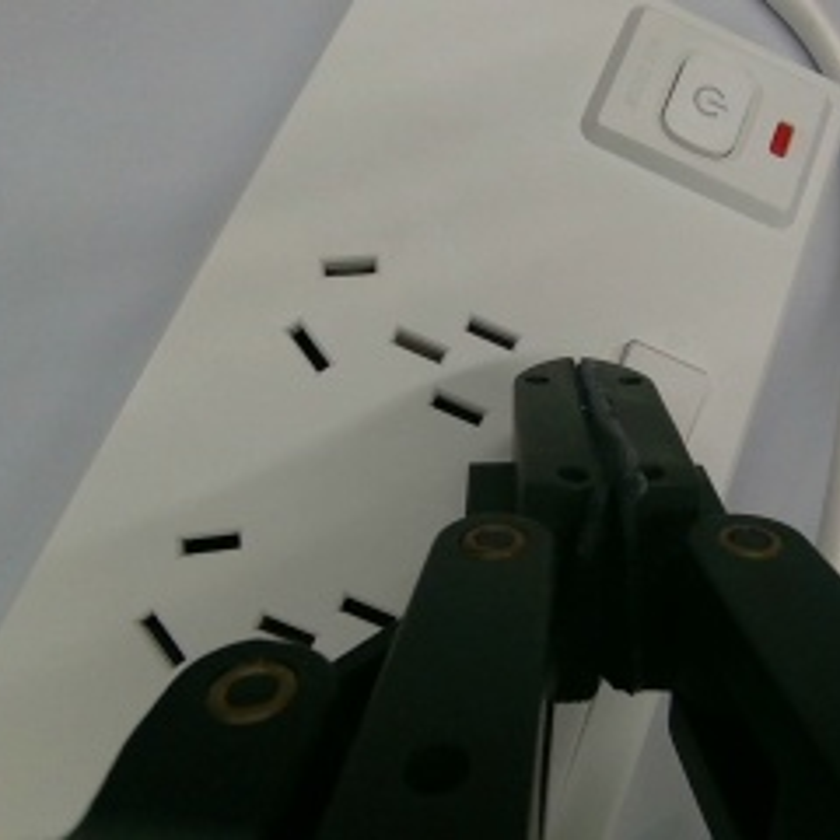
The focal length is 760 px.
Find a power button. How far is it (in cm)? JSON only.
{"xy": [712, 96], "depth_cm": 12.7}
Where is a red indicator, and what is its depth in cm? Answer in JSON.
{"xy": [785, 127], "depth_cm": 12.9}
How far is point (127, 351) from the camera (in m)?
0.13
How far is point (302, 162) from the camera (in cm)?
11.6
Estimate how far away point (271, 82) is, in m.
0.14
